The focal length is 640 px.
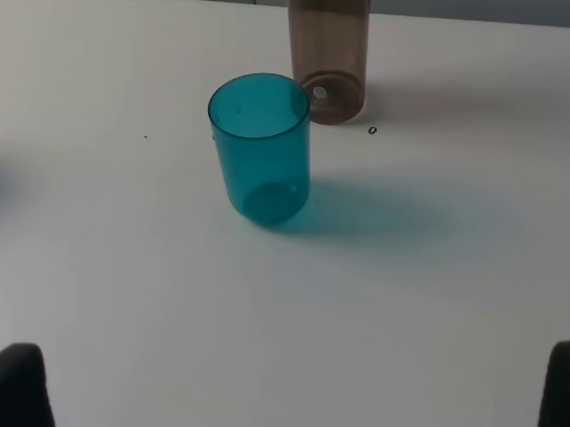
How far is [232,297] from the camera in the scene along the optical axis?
433 mm

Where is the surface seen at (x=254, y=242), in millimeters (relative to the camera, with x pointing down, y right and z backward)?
(21, -22, -462)

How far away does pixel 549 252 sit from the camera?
1.468 feet

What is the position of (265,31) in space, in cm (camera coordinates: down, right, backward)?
(-17.7, -1.9, -62.2)

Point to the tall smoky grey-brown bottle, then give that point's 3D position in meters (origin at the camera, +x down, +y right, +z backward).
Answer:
(329, 30), at (-0.132, 0.032, -0.460)

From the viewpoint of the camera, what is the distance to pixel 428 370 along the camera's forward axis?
15.51 inches

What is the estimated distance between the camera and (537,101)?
1.785 feet

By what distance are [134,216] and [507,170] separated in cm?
28.7

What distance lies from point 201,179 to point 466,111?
0.23m

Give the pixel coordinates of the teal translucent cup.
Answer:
(260, 147)

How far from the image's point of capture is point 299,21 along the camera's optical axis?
1.515ft

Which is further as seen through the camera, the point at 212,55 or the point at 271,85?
the point at 212,55

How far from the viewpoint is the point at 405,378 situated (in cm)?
39.1

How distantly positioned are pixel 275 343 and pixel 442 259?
13.1cm

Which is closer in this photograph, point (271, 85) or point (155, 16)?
point (271, 85)

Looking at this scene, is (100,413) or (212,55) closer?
(100,413)

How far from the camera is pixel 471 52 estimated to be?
58.8 centimetres

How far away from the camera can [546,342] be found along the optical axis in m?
0.40

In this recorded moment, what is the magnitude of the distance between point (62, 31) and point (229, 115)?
1.003 ft
